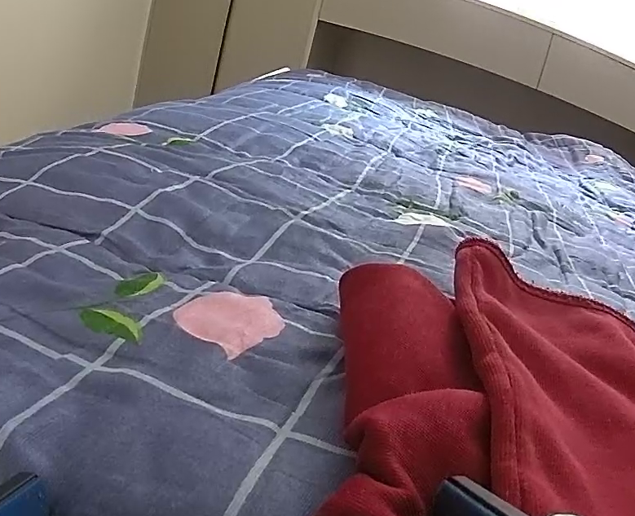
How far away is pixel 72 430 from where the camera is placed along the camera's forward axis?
0.152 m

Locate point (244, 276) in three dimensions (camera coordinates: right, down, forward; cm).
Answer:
(-3.3, 0.8, 27.0)

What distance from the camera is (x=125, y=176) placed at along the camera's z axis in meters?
0.336

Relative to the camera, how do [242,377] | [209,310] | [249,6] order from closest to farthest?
[242,377]
[209,310]
[249,6]

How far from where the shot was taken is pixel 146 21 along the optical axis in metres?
1.807

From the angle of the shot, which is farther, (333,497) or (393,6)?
(393,6)

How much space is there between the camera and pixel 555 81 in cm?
167.8

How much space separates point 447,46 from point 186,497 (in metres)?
1.781

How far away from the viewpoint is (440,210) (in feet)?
1.555

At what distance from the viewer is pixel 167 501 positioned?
0.138 meters

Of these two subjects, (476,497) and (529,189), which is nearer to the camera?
(476,497)

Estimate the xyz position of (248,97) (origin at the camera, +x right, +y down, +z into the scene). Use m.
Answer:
(-0.084, -0.207, 0.755)

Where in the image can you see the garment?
[601,394]

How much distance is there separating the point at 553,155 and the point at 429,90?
3.068 feet

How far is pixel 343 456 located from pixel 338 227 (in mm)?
212

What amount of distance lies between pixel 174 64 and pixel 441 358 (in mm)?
1852

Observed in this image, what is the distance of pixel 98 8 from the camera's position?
152.3cm

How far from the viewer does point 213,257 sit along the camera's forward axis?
0.279 m
